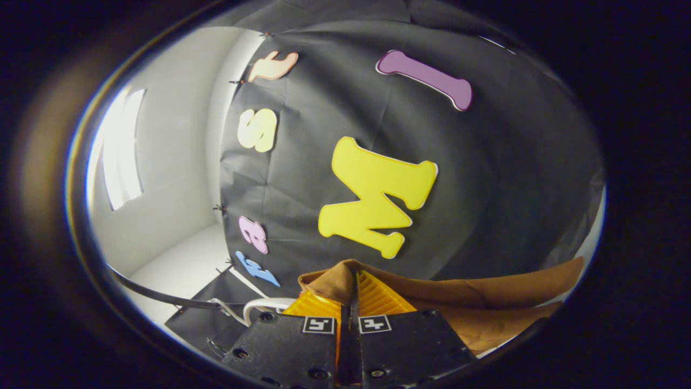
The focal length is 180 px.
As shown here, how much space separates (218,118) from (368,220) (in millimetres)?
1776

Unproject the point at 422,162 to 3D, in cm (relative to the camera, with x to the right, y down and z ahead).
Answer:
(18.0, -9.7, 37.4)

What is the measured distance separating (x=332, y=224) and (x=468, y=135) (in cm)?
47.1

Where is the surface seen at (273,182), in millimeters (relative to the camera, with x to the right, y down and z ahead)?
(-277, -71, 614)

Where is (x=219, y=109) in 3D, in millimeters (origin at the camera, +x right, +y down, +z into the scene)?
(-1266, -1002, 1139)

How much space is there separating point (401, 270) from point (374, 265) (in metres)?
0.087

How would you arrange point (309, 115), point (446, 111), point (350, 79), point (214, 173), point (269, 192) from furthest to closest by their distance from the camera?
1. point (214, 173)
2. point (269, 192)
3. point (309, 115)
4. point (350, 79)
5. point (446, 111)

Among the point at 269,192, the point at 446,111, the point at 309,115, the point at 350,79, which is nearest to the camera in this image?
the point at 446,111

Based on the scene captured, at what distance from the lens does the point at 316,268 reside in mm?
609

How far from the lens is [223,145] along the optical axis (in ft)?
2.352

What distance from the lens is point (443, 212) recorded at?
1.271ft

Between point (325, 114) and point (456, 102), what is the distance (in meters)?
0.365

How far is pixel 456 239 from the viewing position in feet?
1.275

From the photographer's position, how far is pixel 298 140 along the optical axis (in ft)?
1.691

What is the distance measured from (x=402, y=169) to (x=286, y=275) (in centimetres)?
72.0

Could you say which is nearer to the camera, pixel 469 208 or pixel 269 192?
pixel 469 208

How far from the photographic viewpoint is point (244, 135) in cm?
62.9

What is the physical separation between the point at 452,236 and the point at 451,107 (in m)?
0.378

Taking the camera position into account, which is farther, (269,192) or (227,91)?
(227,91)

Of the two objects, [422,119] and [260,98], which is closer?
[422,119]

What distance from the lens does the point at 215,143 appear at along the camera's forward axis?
1292 mm

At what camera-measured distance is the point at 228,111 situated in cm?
64.9

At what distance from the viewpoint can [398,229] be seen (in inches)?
17.55
